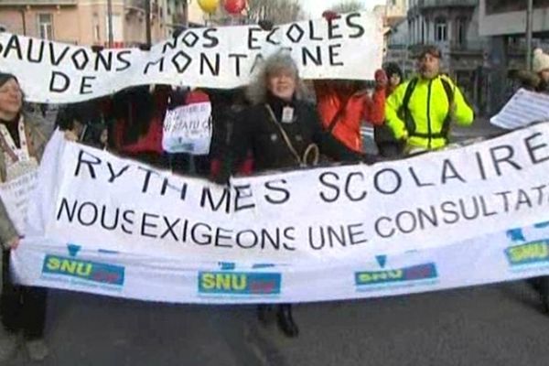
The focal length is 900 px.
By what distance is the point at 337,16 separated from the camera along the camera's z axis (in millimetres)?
7762

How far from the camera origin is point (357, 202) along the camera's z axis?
17.5ft

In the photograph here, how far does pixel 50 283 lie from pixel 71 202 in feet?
1.59

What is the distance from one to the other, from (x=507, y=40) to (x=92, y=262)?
4548cm

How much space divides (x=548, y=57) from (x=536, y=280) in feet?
7.03

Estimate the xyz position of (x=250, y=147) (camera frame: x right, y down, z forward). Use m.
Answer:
(-0.16, -0.24, 5.98)

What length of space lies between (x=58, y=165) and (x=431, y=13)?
75331 mm

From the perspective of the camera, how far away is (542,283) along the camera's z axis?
6457 millimetres

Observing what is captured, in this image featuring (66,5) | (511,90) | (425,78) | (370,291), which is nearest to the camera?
(370,291)

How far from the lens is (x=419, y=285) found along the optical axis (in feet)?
16.7

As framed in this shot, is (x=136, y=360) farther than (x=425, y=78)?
No

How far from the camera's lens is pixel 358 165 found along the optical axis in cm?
542

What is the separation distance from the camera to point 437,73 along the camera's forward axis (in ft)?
23.5

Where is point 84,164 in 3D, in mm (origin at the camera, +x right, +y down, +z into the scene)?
(-1138, -112, 5363)

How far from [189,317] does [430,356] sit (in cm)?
181

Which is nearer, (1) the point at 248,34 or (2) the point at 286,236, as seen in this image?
(2) the point at 286,236

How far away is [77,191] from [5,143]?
0.58 meters

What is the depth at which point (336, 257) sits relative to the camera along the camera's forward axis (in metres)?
5.20

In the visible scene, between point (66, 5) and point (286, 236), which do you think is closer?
point (286, 236)

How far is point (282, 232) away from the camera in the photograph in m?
5.30

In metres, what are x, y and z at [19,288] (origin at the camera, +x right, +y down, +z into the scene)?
(-1.60, 0.67, 5.63)

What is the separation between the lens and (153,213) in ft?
17.4

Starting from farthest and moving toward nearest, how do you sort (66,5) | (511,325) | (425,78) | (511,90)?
(66,5) → (511,90) → (425,78) → (511,325)
